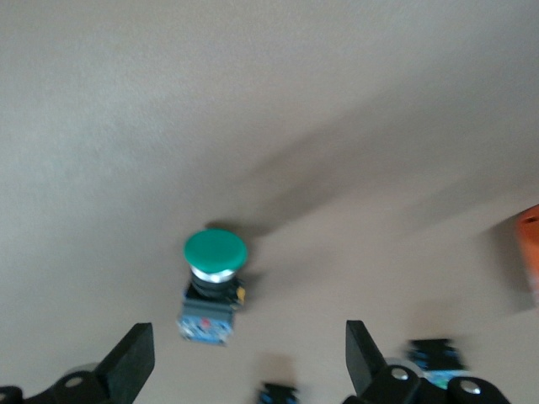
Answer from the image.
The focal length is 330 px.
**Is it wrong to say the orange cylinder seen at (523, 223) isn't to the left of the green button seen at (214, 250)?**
no

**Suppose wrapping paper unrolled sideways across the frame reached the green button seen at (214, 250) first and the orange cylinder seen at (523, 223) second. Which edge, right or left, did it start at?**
left

